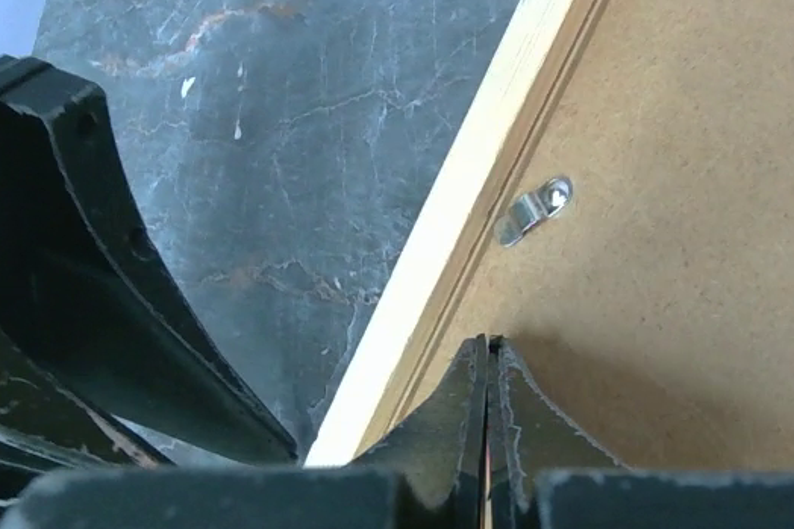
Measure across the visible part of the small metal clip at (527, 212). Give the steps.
True span ≈ 2.2 cm
Edge pixels: (495, 234), (571, 183)
Span in pixels = √((571 - 495)² + (234 - 183)²) = 92 px
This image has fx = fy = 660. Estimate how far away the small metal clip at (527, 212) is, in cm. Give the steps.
Depth = focal length · true span / span in pixels = 660 · 2.2 / 92 = 15.8 cm
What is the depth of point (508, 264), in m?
0.159
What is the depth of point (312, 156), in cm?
22.1
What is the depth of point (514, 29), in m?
0.153
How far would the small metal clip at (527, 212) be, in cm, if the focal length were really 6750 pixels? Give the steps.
Depth = focal length · true span / span in pixels = 6750 · 2.2 / 92 = 161.4 cm
